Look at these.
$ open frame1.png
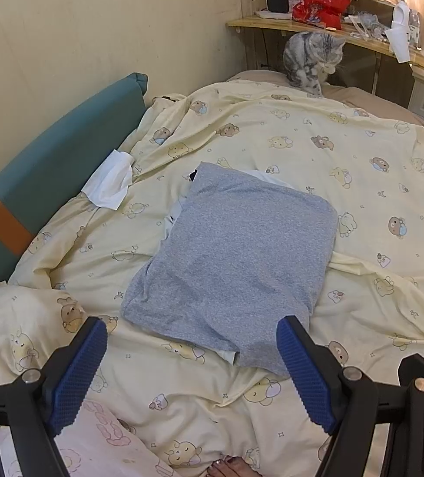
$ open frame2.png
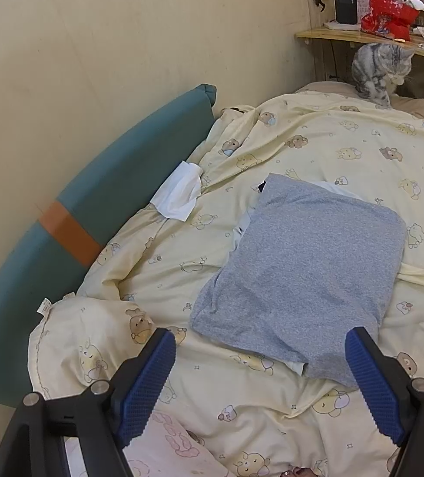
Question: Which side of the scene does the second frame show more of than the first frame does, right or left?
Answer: Left.

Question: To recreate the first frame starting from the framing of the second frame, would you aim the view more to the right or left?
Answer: Right.

